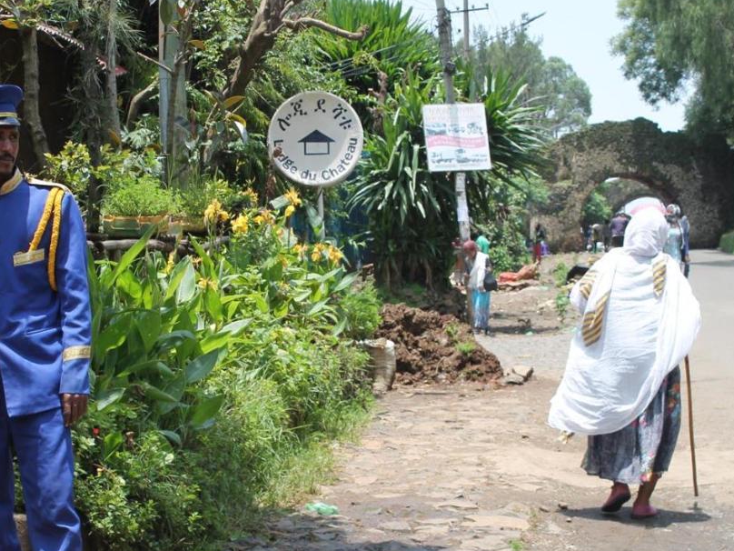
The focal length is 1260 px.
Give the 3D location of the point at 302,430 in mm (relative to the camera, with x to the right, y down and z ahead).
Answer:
(-470, 1120, 9083)

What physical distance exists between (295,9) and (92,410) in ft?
42.7

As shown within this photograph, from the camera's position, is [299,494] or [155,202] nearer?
[299,494]

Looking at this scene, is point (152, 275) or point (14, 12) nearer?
point (152, 275)

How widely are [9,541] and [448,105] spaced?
13.2 m

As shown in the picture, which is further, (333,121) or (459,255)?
(459,255)

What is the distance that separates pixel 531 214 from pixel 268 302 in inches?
1794

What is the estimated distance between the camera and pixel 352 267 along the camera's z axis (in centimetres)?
1870

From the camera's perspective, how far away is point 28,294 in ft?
14.6

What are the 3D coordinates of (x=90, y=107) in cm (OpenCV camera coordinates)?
(-280, -170, 1267)

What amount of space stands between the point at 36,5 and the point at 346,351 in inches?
166

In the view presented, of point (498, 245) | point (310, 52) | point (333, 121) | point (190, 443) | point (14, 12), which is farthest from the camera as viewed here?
point (498, 245)

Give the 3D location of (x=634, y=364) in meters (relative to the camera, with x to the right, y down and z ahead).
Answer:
(1.52, 0.51, 7.26)

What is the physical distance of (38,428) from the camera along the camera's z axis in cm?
438

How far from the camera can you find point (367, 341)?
12125mm

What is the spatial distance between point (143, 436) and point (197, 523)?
20.1 inches

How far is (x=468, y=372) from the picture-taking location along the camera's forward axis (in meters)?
12.8

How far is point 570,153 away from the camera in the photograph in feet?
177

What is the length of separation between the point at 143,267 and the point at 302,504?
2.29 meters

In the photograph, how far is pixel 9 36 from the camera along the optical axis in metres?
12.1

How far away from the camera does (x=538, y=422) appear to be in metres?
10.6

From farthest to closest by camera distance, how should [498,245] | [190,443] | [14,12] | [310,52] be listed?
1. [498,245]
2. [310,52]
3. [14,12]
4. [190,443]

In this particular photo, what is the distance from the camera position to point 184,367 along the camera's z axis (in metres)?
6.29
